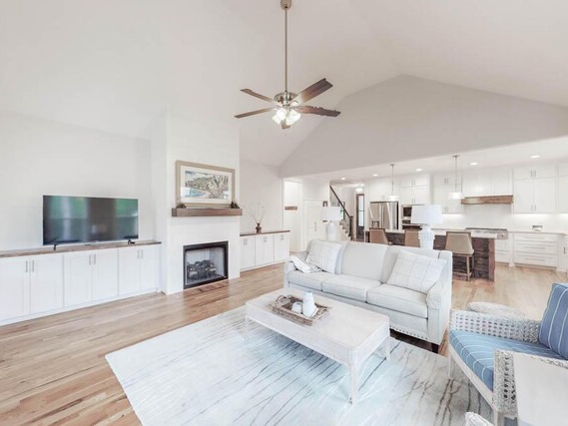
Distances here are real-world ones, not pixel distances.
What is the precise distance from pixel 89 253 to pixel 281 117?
336cm

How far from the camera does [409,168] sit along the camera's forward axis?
7018 mm

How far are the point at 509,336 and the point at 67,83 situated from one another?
5.51 meters

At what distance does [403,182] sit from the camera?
26.6 ft

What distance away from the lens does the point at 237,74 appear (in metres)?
4.28

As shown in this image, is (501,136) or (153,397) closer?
(153,397)

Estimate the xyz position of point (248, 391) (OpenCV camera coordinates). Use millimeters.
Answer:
(-286, 1395, 1967)

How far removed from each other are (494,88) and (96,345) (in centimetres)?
628

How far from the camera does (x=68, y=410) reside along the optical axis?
5.76 feet

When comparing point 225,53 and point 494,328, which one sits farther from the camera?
point 225,53

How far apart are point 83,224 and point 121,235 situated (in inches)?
21.3

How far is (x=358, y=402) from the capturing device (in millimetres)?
1870

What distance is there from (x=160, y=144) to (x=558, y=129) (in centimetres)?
611

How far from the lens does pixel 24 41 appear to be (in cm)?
277

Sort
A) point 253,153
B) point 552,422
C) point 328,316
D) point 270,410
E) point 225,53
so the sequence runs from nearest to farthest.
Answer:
point 552,422 → point 270,410 → point 328,316 → point 225,53 → point 253,153

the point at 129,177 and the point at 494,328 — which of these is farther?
the point at 129,177

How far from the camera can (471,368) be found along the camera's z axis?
1699 millimetres

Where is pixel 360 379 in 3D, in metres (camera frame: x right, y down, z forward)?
(0.63, 1.38, 2.11)

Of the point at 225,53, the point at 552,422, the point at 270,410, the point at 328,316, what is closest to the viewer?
the point at 552,422

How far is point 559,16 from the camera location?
2.05m

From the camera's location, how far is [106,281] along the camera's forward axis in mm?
3745

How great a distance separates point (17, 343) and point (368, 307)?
12.7 feet

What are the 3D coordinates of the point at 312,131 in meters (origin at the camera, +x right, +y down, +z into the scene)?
(0.75, -2.17, 6.73)
